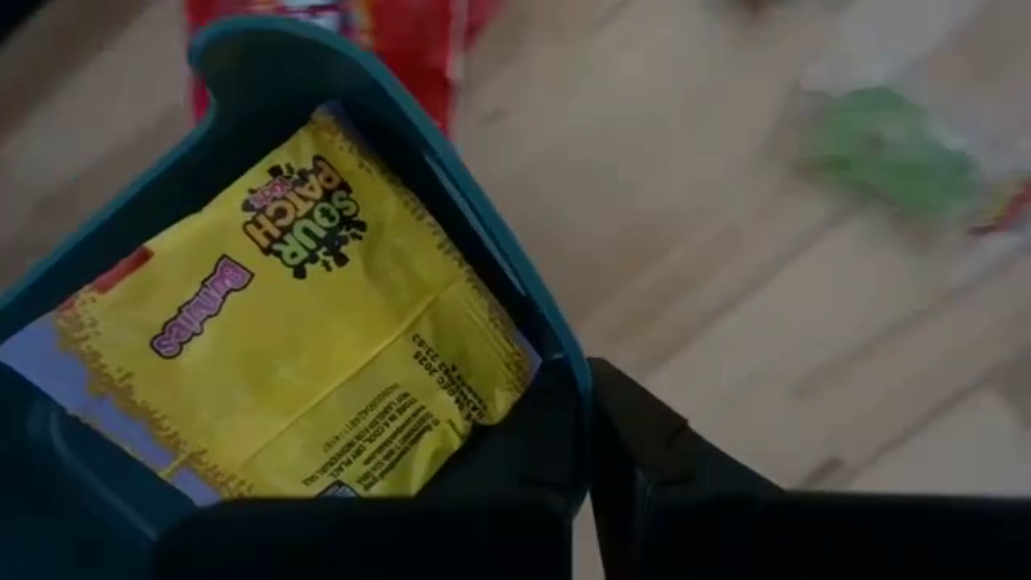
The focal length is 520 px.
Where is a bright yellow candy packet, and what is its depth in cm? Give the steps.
Location: (302, 348)
Endpoints: (149, 464), (448, 240)
Span in the image = √((448 − 149)² + (464 − 240)²) = 374 px
True span ≈ 6.8 cm
Depth = focal length × true span / span in the image = 520 × 6.8 / 374 = 9.5 cm
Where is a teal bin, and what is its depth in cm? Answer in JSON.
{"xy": [87, 506], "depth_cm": 13.9}
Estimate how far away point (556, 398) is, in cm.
8.5
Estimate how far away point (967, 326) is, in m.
0.157
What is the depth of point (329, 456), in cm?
9.7
